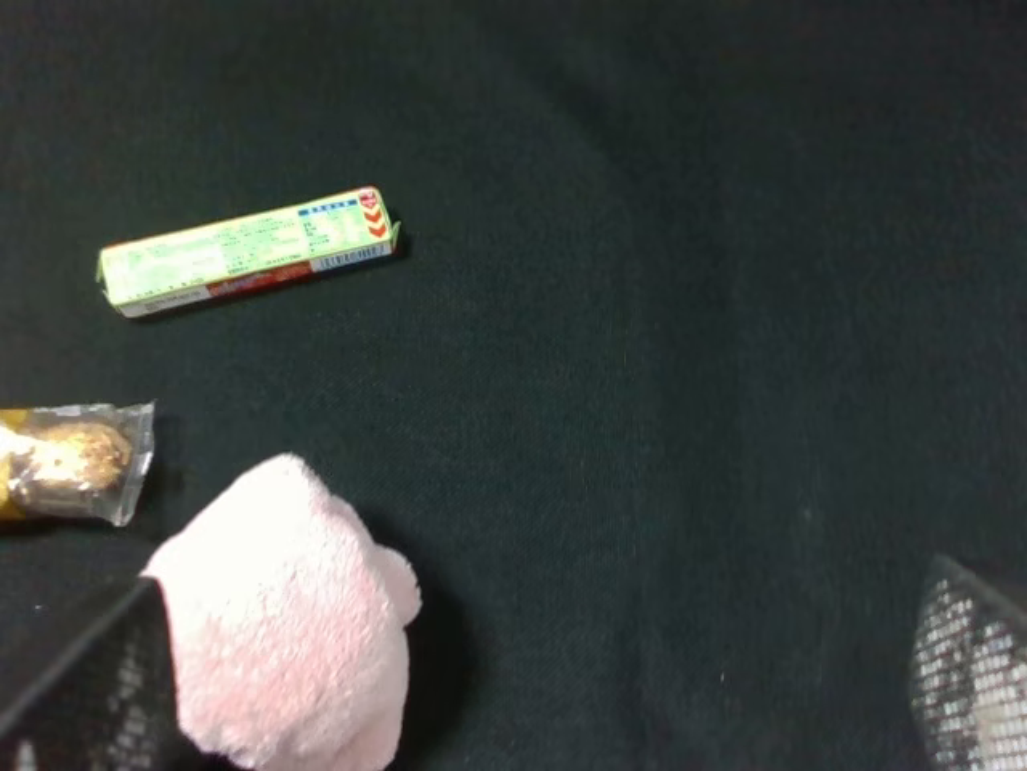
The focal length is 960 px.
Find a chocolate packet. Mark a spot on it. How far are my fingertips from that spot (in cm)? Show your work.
Where the fingertips would meet: at (548, 641), depth ≈ 12.0 cm
Chocolate packet: at (73, 461), depth ≈ 39.2 cm
Forward = object depth - fingertip depth = 39.2 - 12.0 = 27.2 cm
Right of the fingertips ≈ -18.1 cm
Down from the fingertips ≈ -0.3 cm
Straight-line distance = √(forward² + right² + down²) = √(27.2² + (-18.1)² + (-0.3)²) = 32.7 cm
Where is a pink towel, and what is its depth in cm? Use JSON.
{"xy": [291, 609], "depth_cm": 32.8}
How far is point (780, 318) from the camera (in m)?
0.462
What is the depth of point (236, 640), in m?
0.323
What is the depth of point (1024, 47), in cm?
53.2
